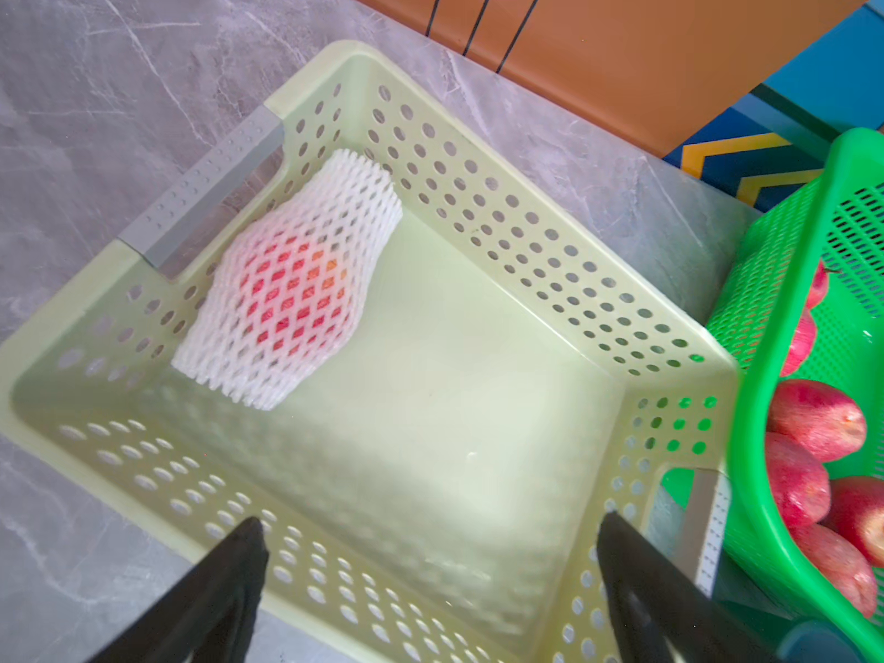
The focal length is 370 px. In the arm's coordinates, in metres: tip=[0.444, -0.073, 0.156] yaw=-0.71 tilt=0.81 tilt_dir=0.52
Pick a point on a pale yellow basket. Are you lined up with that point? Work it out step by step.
Pale yellow basket: pixel (521, 388)
Where the gripper would land, going straight down: (358, 482)
Error right in the image ≈ 0.111 m
Error up in the image ≈ 0.056 m
Image right, in the arm's axes = (cos(yaw), sin(yaw)) = (cos(-0.71), sin(-0.71)) = (0.758, -0.652)
Image up, in the arm's axes = (-sin(yaw), cos(yaw)) = (0.652, 0.758)
Move = error right · image right + error up · image up = 0.111 · (0.758, -0.652) + 0.056 · (0.652, 0.758) = (0.121, -0.030) m
Goal = tip + move = (0.444, -0.073) + (0.121, -0.030) = (0.565, -0.103) m
Distance to move = √(0.121² + (-0.030)²) = 0.125 m
Lined up (within 0.02 m)? 0.125 ≥ 0.02, so no
